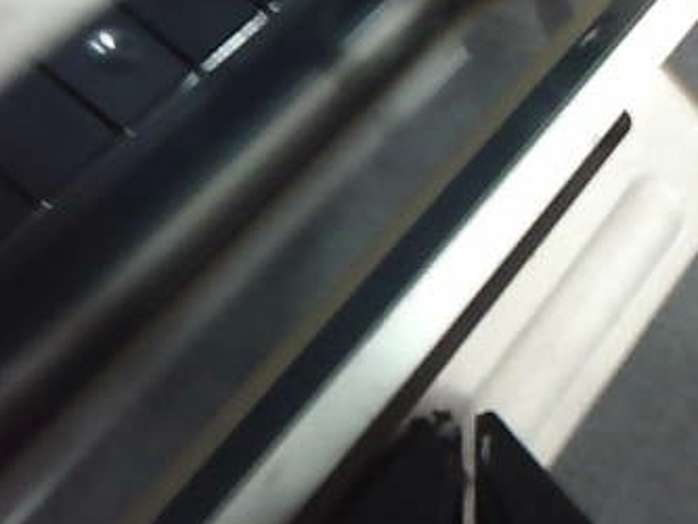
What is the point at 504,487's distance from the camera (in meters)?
0.097

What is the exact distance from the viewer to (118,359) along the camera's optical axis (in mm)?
269

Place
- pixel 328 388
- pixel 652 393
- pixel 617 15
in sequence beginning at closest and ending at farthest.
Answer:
pixel 328 388 < pixel 617 15 < pixel 652 393

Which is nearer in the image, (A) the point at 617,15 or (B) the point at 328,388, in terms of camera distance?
(B) the point at 328,388

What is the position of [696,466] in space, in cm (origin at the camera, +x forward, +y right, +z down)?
(30.9, 11.5, 6.8)

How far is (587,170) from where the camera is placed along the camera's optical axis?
120mm

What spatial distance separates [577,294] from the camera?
126 mm

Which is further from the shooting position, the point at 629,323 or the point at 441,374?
the point at 629,323

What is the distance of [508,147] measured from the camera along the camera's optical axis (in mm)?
111

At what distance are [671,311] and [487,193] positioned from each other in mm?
241

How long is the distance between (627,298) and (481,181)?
3.5 cm

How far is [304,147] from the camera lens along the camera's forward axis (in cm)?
28.0

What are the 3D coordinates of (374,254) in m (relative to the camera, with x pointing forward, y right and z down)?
(0.115, 0.003, -0.001)

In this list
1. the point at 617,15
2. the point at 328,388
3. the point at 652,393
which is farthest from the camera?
the point at 652,393

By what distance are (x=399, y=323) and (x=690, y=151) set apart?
0.190ft

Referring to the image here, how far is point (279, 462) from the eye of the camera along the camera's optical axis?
0.321ft

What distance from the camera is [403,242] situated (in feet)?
0.367

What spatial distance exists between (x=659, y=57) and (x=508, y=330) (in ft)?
0.129

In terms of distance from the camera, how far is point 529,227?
0.367 ft

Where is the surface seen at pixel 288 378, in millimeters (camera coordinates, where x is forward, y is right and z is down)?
(108, -7, 13)

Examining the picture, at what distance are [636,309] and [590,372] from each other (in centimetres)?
1.1

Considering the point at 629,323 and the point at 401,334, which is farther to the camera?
the point at 629,323

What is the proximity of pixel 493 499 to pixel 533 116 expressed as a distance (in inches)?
1.80
